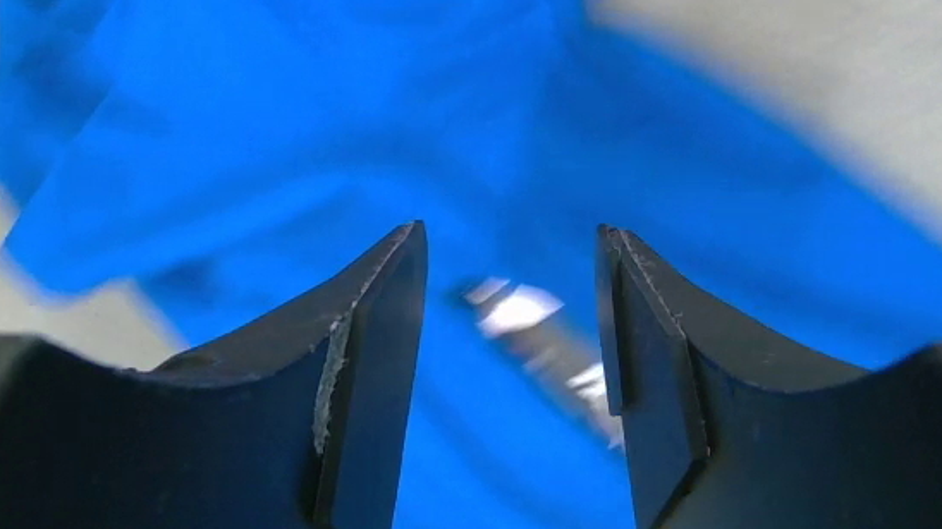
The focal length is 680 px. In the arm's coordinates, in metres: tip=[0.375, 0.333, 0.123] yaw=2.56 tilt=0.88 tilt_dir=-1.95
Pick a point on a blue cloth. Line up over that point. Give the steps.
Blue cloth: pixel (317, 38)
Spot straight below the gripper: (576, 215)
Gap right in the image ≈ -0.100 m
Gap up in the image ≈ 0.065 m
Image right, in the arm's axes = (cos(yaw), sin(yaw)) = (cos(2.56), sin(2.56)) = (-0.836, 0.549)
Image up, in the arm's axes = (-sin(yaw), cos(yaw)) = (-0.549, -0.836)
Move = gap right × image right + gap up × image up = -0.100 × (-0.836, 0.549) + 0.065 × (-0.549, -0.836) = (0.048, -0.109) m
Target = tip + move = (0.375, 0.333) + (0.048, -0.109) = (0.423, 0.224) m
Distance to move = √(0.048² + (-0.109)²) = 0.119 m
Lined up already (within 0.02 m)? 0.119 ≥ 0.02, so no
